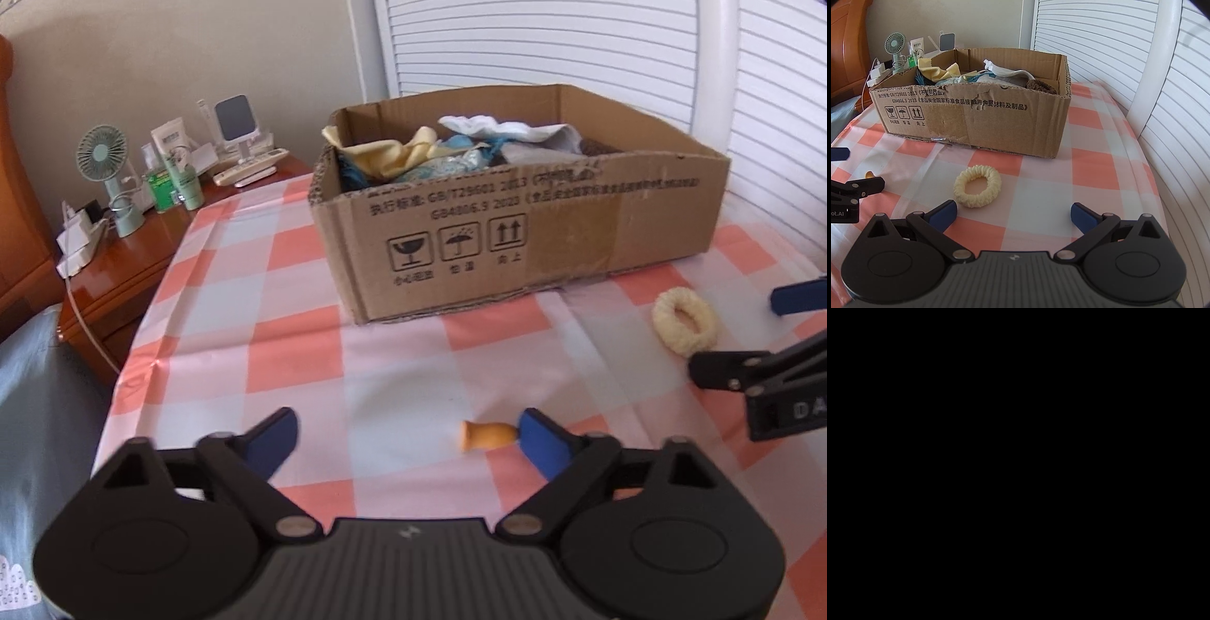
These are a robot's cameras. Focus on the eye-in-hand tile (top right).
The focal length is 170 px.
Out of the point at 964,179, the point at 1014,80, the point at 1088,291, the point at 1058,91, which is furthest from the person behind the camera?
the point at 1058,91

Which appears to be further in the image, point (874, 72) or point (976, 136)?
point (874, 72)

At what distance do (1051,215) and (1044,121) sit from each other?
84mm

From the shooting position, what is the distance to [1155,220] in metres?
0.07

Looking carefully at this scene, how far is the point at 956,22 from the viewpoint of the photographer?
65.9 cm

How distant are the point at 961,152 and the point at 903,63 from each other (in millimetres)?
751

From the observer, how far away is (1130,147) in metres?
0.22

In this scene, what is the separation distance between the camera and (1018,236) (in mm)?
135

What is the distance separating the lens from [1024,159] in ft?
0.64

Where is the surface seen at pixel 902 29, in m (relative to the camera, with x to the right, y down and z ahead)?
(-0.582, -0.691, 0.582)

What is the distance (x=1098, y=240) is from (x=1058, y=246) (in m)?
0.07

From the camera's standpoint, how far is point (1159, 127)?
226 mm

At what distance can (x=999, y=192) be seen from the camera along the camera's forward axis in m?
0.17

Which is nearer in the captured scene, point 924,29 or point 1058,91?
point 1058,91

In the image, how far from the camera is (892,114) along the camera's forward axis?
18.7 cm

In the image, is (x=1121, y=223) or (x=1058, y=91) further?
(x=1058, y=91)

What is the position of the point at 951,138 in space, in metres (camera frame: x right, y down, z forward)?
(-0.073, -0.028, 0.197)

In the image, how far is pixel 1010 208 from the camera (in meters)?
0.15

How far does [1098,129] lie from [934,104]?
226 millimetres

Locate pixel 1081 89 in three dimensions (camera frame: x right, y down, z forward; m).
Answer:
(0.146, -0.159, 0.341)

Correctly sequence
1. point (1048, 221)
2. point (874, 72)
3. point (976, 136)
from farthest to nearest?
point (874, 72) → point (976, 136) → point (1048, 221)

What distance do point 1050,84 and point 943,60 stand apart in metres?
0.23
